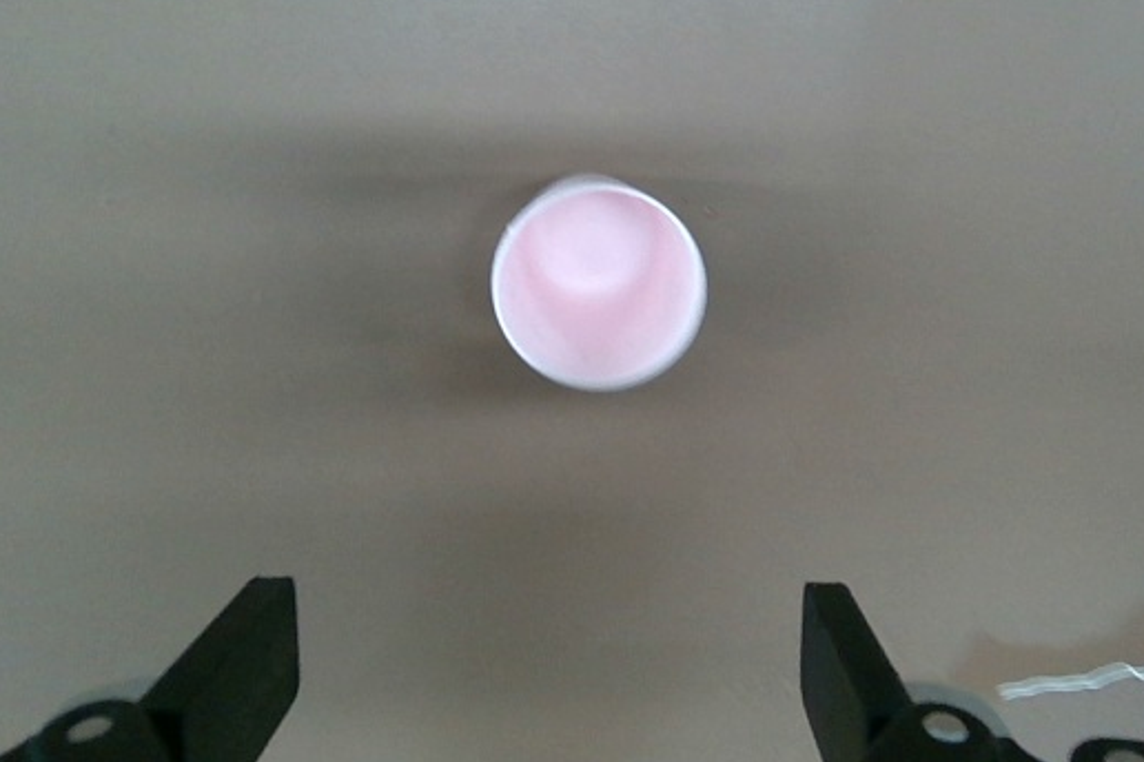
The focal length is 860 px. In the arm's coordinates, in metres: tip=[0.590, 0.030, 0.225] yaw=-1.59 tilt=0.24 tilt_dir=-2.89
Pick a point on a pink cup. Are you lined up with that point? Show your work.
Pink cup: pixel (597, 269)
Where the gripper would land: (550, 268)
Gap right in the image: about 0.020 m
Gap up in the image: about -0.003 m
Image right, in the arm's axes = (cos(yaw), sin(yaw)) = (cos(-1.59), sin(-1.59)) = (-0.019, -1.000)
Image up, in the arm's axes = (-sin(yaw), cos(yaw)) = (1.000, -0.019)
Move = gap right * image right + gap up * image up = 0.020 * (-0.019, -1.000) + (-0.003) * (1.000, -0.019) = (-0.003, -0.020) m
New position = tip + move = (0.590, 0.030) + (-0.003, -0.020) = (0.587, 0.010) m
Length of the move = sqrt((-0.003)^2 + (-0.020)^2) = 0.02022 m
Lined up (within 0.02 m)? 0.02022 >= 0.02, so no
